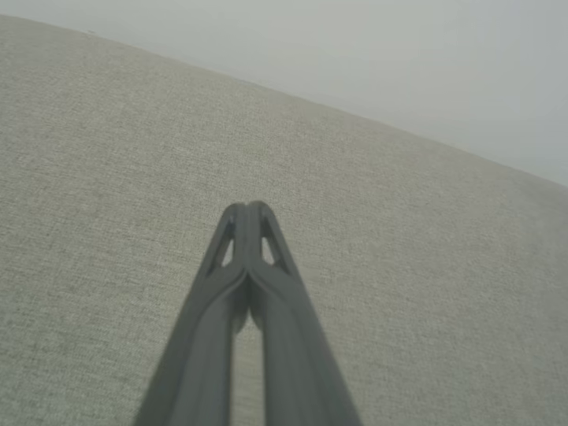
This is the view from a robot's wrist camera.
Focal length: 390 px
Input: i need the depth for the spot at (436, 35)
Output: 0.568 m
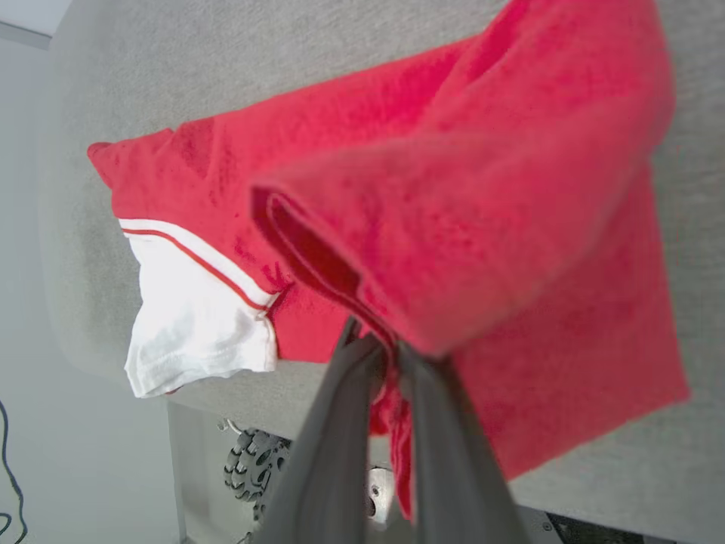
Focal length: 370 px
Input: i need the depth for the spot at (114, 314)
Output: 0.375 m
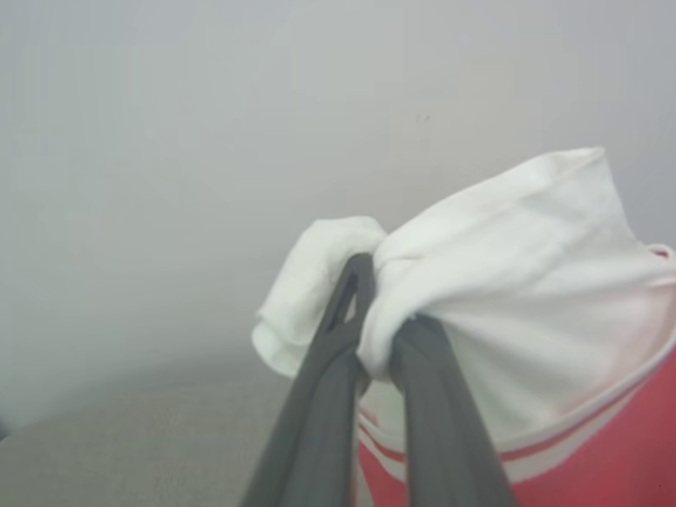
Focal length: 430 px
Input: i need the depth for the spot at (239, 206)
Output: 0.531 m
